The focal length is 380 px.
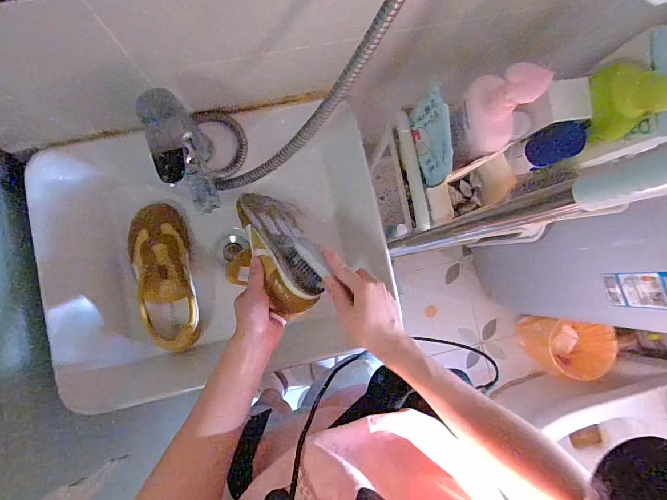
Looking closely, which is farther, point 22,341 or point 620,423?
point 620,423

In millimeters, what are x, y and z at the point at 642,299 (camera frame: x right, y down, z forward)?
(509, 81, 620)

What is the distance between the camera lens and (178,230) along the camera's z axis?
0.57 m

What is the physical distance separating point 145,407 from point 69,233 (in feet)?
0.85

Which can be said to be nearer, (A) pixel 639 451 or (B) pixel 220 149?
(A) pixel 639 451

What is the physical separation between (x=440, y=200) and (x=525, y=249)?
69.8cm

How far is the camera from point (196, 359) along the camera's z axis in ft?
1.87

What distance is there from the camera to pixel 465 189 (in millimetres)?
522

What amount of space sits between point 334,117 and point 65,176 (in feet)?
1.22

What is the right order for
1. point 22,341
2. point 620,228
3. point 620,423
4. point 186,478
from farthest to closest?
1. point 620,423
2. point 620,228
3. point 22,341
4. point 186,478

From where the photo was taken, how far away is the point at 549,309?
1026 millimetres

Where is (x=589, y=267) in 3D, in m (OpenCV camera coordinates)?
(0.585, 0.041, 0.861)

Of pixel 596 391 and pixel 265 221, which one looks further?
pixel 596 391

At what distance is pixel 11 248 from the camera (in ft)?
1.56

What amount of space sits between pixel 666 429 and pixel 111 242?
1157mm

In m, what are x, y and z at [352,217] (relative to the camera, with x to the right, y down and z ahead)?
(0.029, -0.049, 0.561)

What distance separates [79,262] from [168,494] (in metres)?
0.35

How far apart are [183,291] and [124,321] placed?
0.09 meters

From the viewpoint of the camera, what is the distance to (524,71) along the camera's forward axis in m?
0.35

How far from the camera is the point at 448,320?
1200 millimetres

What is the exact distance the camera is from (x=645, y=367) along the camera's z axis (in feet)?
3.66

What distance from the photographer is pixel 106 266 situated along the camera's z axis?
0.55 metres

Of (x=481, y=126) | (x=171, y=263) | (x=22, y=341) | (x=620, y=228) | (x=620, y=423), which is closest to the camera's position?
(x=481, y=126)
